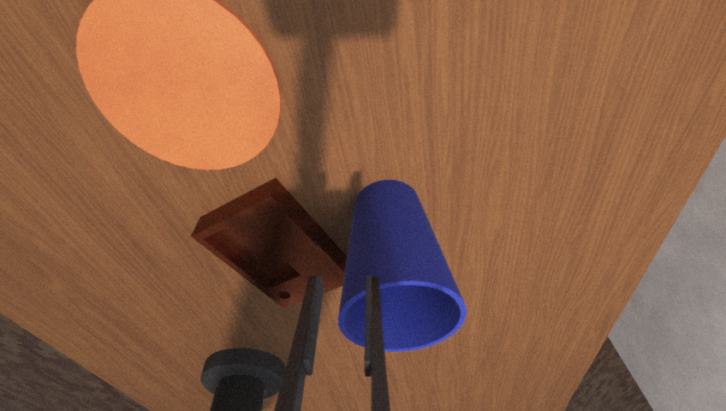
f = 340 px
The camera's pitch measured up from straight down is 40 deg.
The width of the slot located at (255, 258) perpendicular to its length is 3 centimetres.
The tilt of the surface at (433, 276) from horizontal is 84 deg.
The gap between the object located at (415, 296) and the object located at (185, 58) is 7 centimetres.
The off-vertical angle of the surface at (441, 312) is 7 deg.
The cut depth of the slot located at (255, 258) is 1 centimetre.
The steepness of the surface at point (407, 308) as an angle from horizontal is 84 deg.
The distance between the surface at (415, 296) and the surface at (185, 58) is 18 centimetres.
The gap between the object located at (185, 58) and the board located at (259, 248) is 2 centimetres.
